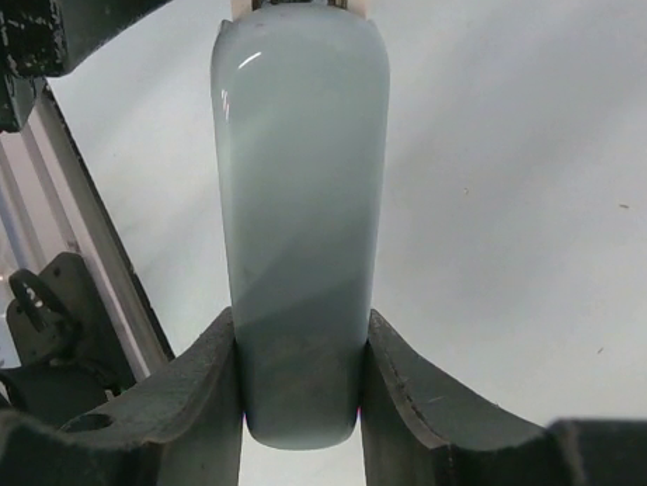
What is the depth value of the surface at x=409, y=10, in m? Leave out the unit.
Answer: 0.265
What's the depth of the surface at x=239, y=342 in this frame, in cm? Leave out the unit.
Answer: 11.3
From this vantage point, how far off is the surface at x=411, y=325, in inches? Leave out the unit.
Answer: 9.5
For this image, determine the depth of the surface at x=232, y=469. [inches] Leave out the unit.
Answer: 4.5
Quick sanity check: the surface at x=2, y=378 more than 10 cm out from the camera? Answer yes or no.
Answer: Yes.
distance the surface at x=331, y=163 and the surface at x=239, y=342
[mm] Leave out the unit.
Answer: 44
